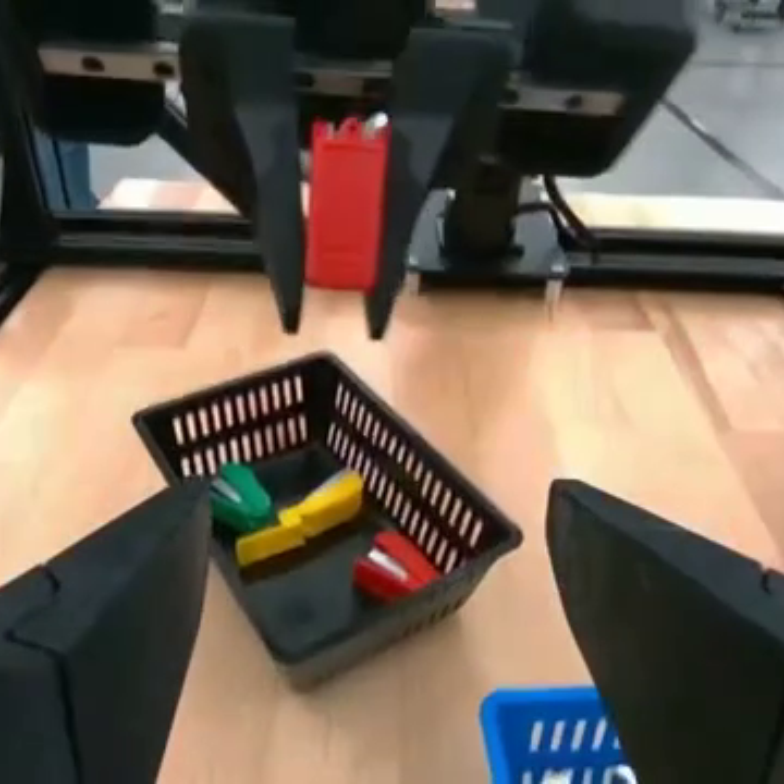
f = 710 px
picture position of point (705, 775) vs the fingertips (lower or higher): lower
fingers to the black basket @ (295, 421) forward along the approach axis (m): 0.257
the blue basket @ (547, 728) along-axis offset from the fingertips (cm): 7.7
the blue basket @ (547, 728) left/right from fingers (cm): right: 6.2
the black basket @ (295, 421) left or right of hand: left
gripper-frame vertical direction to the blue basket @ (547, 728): down
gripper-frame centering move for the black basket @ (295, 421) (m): left: 0.024 and down: 0.094
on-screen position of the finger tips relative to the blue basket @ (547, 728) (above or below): above
